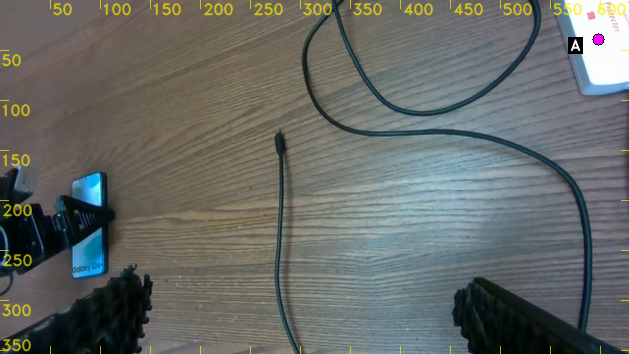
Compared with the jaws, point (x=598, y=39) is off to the right.
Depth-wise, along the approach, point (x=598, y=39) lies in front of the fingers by 20 cm.
